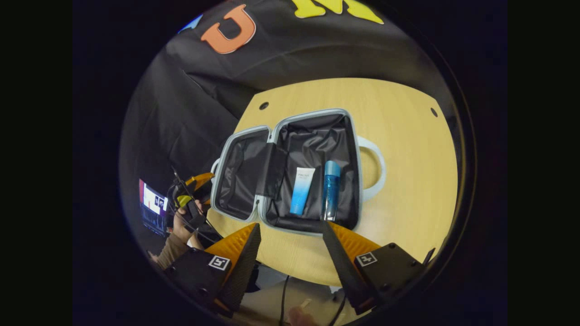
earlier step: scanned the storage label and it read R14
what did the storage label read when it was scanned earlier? R14
Out of the blue bottle near 331,190 and the white-and-blue tube near 301,190, which is closer in? the blue bottle
Compare the depth of the wooden table near 408,181 and the point at 310,146; which is closer to the camera? the wooden table near 408,181
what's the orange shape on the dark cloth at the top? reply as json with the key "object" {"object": "letter u"}
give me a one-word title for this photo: packing
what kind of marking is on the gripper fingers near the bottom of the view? black and white square tags
